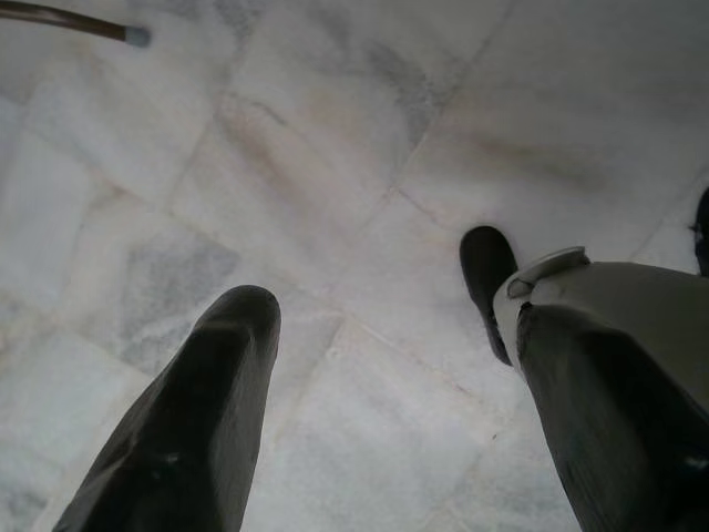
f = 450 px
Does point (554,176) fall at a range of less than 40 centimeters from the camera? no
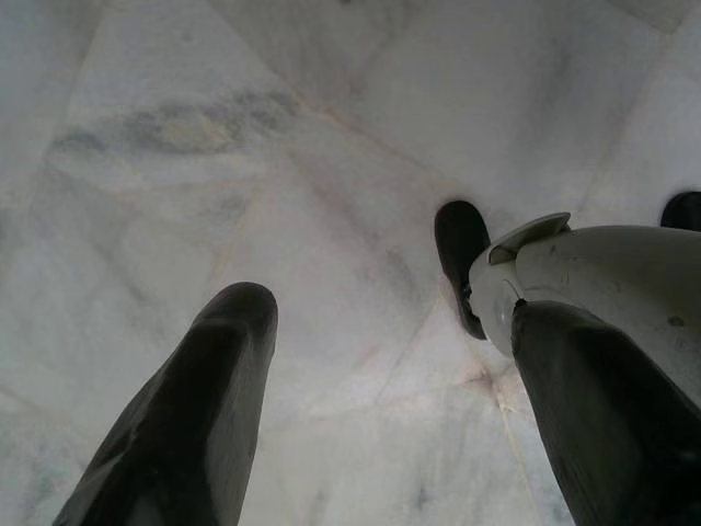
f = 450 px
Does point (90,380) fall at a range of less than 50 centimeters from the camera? no
